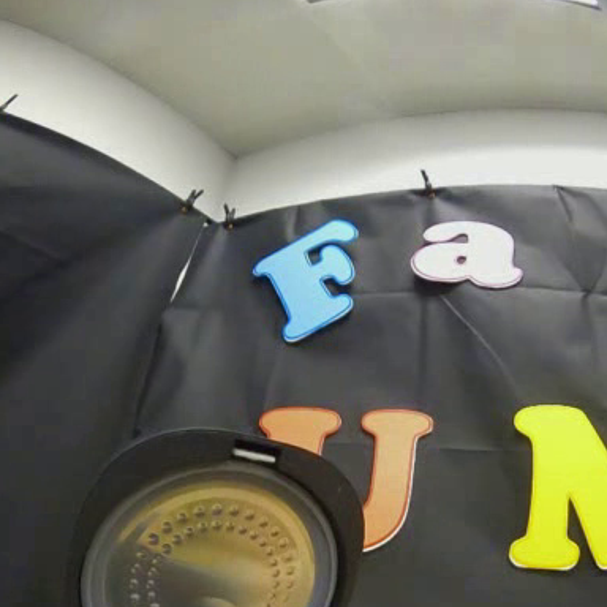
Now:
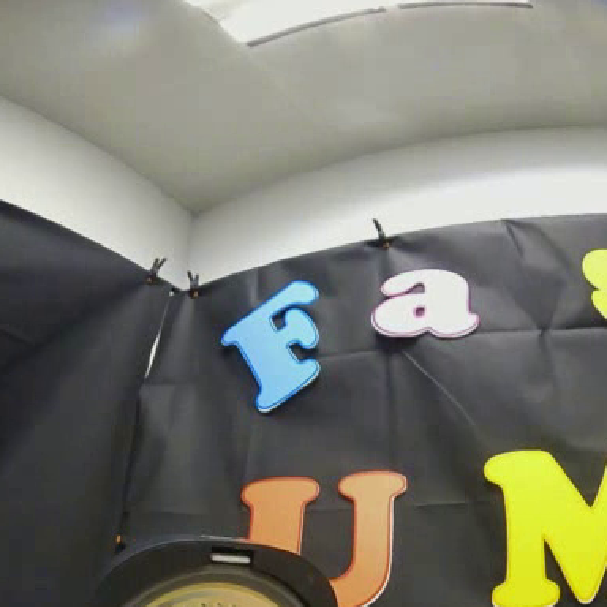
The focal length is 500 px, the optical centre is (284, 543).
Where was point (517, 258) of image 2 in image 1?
[566, 222]
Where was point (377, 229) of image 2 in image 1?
[424, 180]
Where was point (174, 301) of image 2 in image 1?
[208, 231]
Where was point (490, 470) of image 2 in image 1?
[521, 420]
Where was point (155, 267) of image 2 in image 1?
[192, 198]
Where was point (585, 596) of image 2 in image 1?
[605, 562]
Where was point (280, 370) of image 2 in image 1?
[311, 303]
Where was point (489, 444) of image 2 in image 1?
[521, 395]
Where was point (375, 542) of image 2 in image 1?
[395, 480]
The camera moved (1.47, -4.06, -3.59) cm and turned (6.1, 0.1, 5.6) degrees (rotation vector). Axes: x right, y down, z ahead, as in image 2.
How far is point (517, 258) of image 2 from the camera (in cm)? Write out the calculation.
Same point in image 1: (566, 222)
Lens distortion: too large to triangulate
Depth ≈ 80.8 cm
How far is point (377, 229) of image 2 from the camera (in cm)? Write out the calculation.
Same point in image 1: (424, 180)
Lens distortion: too large to triangulate
Depth ≈ 100.7 cm
